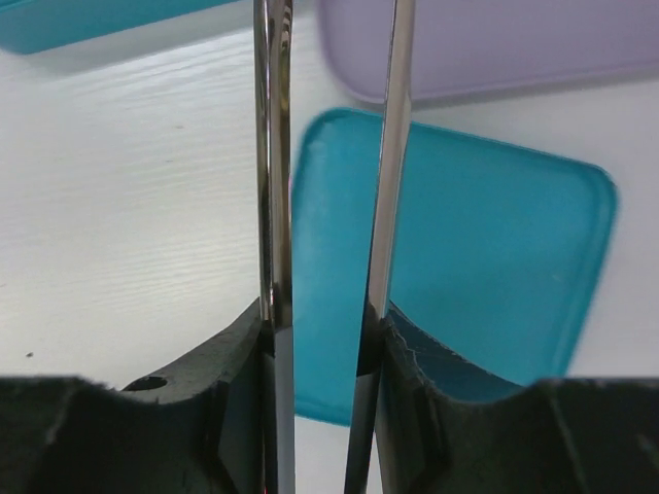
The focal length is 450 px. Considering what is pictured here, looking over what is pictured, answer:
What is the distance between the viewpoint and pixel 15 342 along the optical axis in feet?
0.91

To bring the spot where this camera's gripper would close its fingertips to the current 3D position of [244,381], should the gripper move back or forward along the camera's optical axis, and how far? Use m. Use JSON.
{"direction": "back", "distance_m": 0.068}

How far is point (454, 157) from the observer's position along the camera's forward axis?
0.25m

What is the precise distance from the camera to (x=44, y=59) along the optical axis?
24.8cm

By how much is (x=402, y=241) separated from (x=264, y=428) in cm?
17.6

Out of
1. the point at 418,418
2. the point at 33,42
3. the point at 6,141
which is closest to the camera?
the point at 418,418

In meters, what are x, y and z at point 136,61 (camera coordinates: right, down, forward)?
(-0.108, -0.104, 0.248)

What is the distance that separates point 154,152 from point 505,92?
0.20 m

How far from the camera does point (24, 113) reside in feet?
0.83

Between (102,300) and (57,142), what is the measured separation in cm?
9.7

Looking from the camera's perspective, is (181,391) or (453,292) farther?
(453,292)

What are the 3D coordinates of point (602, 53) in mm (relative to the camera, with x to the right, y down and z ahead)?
(150, -106, 243)

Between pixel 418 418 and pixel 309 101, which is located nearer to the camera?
pixel 418 418

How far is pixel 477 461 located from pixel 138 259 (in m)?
0.26

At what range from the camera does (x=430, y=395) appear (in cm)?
6.4

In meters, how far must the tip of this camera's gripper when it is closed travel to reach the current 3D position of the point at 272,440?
0.05

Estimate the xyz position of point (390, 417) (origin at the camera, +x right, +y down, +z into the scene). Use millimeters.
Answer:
(13, 35, 91)

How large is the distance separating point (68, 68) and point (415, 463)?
27.7cm

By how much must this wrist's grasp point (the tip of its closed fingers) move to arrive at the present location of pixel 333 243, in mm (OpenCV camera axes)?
(4, -19, 114)

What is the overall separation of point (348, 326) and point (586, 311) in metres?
0.14

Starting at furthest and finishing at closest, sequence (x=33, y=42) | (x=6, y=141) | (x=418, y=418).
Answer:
1. (x=6, y=141)
2. (x=33, y=42)
3. (x=418, y=418)

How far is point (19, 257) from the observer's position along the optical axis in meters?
0.27

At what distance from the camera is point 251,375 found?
0.09 metres

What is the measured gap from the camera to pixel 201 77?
249mm

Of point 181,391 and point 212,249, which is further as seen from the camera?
point 212,249

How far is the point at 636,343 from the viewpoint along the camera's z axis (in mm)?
277

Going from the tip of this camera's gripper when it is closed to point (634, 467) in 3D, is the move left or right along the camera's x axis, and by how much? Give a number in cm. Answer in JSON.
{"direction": "right", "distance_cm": 2.3}
